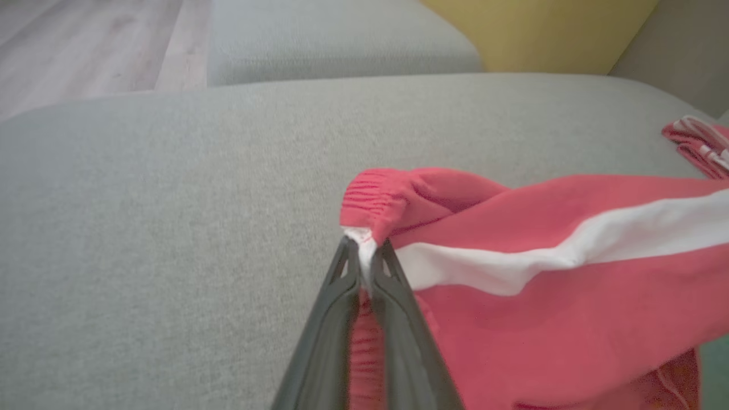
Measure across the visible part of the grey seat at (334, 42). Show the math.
Physical size ≈ 52.8 cm
Endpoints: (210, 42), (469, 42)
Size in pixels = 469 - 210 = 259 px
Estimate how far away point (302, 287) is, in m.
0.16
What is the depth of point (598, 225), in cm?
14.3
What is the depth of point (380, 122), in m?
0.27
